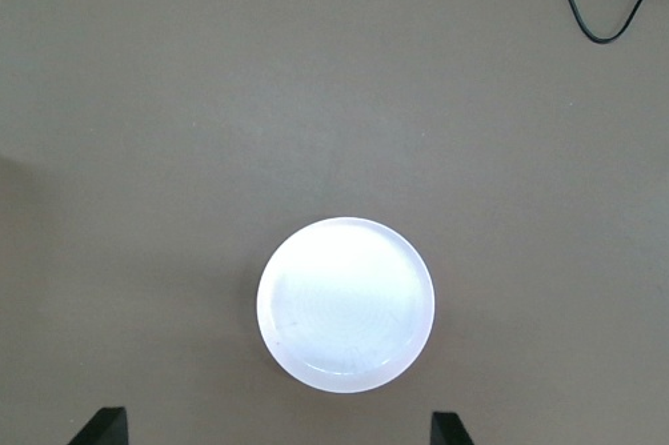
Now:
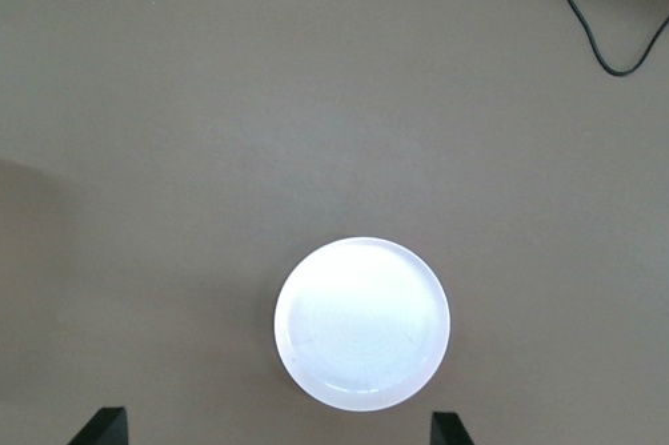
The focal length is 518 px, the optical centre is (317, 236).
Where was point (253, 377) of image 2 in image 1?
[239, 362]
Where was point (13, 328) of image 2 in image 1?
out of view
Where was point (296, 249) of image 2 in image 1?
[277, 232]
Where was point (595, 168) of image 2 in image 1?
[579, 139]
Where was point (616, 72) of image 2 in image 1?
[599, 39]
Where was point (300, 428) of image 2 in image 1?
[288, 411]
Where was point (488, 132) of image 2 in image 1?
[469, 106]
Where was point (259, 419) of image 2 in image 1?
[246, 403]
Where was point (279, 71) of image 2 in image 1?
[253, 50]
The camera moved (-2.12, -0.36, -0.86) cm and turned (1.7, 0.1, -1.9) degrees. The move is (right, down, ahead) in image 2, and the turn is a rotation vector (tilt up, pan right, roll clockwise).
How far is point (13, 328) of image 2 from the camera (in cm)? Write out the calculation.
In image 1: out of view, so can't triangulate
Estimated depth ≈ 55.6 cm
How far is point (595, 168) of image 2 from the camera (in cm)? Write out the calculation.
In image 1: (579, 139)
Lens distortion: small
Without the rotation = (579, 139) rotated by (-1.7, -0.1, 1.9) degrees = (579, 164)
Disparity in x = 579 - 595 = -16 px
Pixels from centre = 579 - 317 = 262 px
Depth = (focal length * move right - pixels from centre * move ahead) / disparity = (518 * (-2.12) - 262 * (-0.86)) / (-16) = (-1098.16 - (-225.32)) / (-16) = -872.84 / (-16) = 54.6 cm
